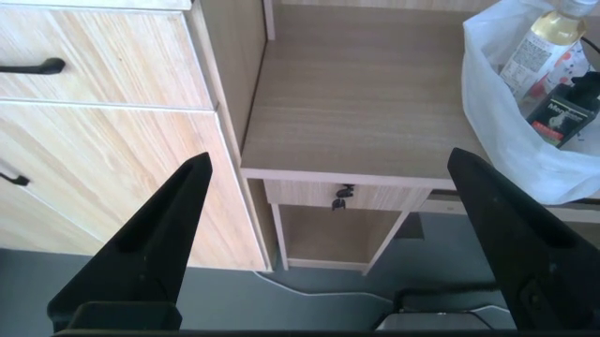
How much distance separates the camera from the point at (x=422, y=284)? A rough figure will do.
~107 centimetres
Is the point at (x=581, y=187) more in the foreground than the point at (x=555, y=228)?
no
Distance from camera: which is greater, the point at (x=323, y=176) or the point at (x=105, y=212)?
the point at (x=105, y=212)
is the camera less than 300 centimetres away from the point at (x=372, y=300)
yes
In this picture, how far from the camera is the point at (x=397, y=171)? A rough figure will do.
~47 centimetres
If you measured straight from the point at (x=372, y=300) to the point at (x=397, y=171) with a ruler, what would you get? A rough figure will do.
~71 centimetres
